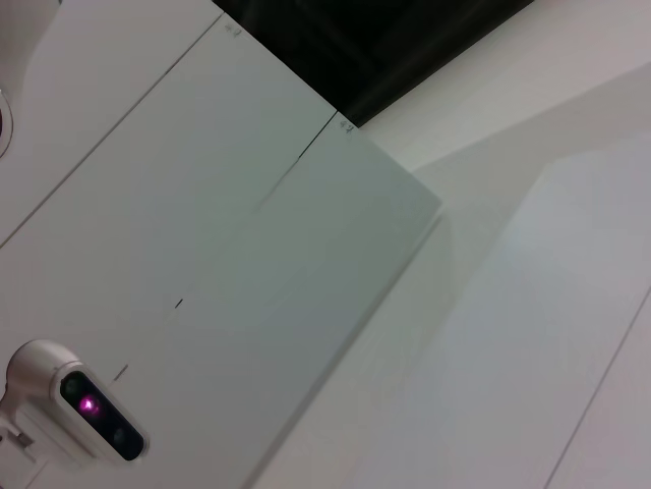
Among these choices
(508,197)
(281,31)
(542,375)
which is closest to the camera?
(542,375)

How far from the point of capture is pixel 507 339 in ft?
2.449

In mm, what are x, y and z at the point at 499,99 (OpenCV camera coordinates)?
(362, -321, 1338)

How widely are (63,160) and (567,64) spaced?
91.5 centimetres

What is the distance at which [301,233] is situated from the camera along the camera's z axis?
44.51 inches

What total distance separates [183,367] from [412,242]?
1.595 feet

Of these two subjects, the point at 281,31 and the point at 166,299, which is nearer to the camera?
the point at 166,299

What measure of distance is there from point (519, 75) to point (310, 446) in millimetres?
889

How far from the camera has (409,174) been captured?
121.2 centimetres

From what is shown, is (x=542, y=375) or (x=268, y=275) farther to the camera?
(x=268, y=275)

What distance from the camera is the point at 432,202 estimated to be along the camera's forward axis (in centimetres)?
122.8

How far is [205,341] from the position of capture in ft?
3.459

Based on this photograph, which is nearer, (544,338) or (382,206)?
(544,338)

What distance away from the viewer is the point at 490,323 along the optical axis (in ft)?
2.618

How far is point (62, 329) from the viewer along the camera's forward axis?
0.982 meters

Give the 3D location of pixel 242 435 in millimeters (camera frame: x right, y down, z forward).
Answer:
(-154, 320, 1057)

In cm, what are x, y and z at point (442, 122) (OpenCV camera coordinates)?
(27.8, -31.4, 155.0)

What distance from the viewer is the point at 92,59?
1.033 m

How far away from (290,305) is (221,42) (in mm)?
488

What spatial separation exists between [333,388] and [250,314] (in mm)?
193

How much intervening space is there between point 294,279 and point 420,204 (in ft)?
0.982

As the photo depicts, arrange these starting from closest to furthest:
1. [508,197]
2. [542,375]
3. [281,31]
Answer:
1. [542,375]
2. [508,197]
3. [281,31]

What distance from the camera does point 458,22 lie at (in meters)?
1.924
